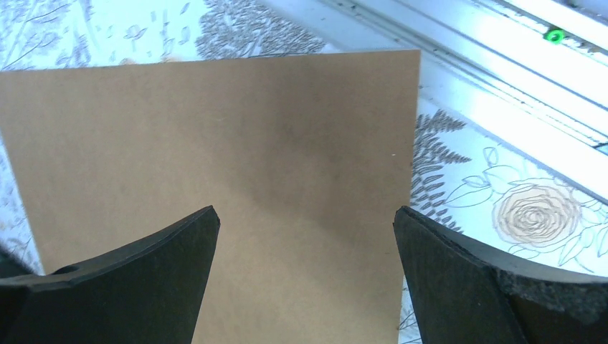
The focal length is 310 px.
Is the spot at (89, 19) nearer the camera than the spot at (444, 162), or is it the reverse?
the spot at (444, 162)

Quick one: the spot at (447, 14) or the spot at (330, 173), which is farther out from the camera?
the spot at (330, 173)

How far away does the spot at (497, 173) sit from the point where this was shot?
0.164 m

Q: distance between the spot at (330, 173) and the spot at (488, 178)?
0.088 m

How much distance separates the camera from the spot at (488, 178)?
0.166 m

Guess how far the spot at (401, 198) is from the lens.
0.184 m

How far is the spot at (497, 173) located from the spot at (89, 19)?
0.291 m

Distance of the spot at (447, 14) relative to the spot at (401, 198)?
0.099 m

